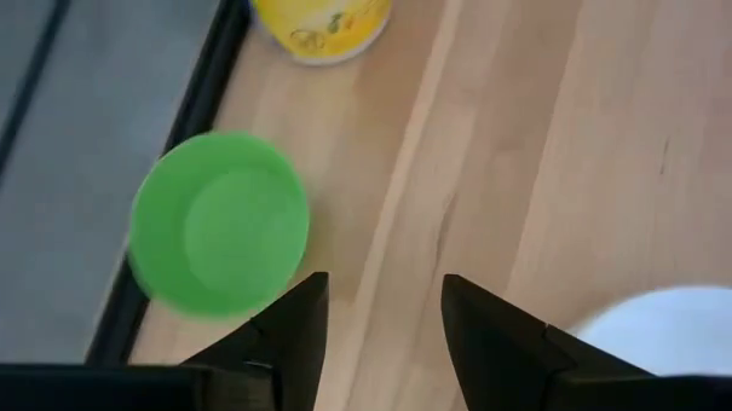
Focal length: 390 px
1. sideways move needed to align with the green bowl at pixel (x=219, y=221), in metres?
0.104 metres to the left to line up with the green bowl at pixel (x=219, y=221).
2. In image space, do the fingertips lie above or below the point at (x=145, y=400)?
The fingertips appear above the point at (x=145, y=400) in the frame.
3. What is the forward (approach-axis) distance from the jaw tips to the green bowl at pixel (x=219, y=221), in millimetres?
It's 170 millimetres.
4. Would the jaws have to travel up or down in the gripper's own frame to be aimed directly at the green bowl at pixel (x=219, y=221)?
To aim directly at the green bowl at pixel (x=219, y=221), the end effector must shift, in its own frame, down.
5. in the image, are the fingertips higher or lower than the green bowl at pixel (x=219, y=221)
In the image, the fingertips appear lower than the green bowl at pixel (x=219, y=221).
